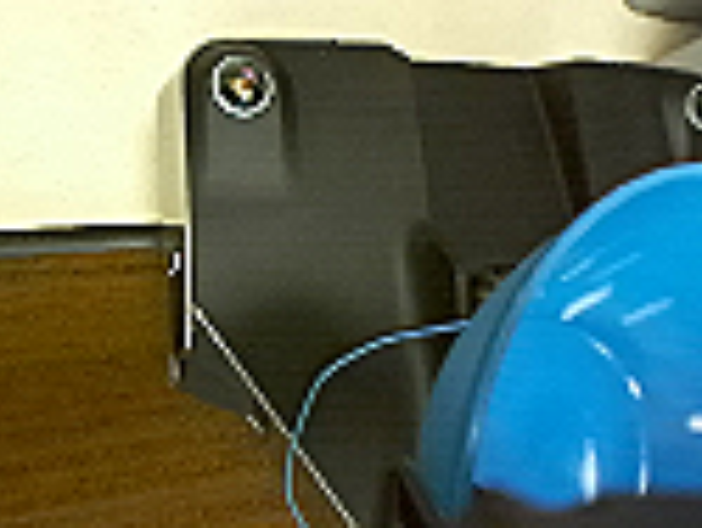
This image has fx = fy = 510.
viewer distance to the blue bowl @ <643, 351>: 20.1 cm
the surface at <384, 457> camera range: 41.6 cm
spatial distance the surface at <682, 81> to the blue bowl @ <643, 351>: 57.0 cm
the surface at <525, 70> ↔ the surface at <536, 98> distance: 3.7 cm
